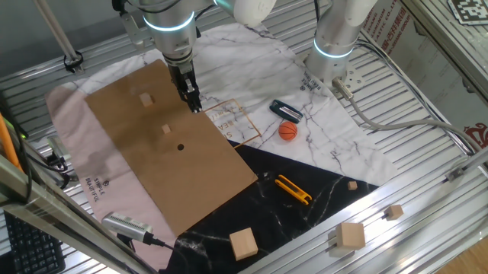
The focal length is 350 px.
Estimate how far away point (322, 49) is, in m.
1.074
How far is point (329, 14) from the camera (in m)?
0.985
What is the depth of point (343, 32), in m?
0.992
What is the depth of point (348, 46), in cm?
105.3
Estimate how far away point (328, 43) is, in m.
1.043
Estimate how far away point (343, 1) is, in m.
0.900
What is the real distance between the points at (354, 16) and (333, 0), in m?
0.071
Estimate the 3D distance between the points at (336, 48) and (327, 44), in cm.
2.9
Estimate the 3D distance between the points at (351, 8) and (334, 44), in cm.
14.9
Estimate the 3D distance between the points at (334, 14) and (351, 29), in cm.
6.7
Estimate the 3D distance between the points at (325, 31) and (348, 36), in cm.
6.5
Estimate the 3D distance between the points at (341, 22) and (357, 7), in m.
0.073
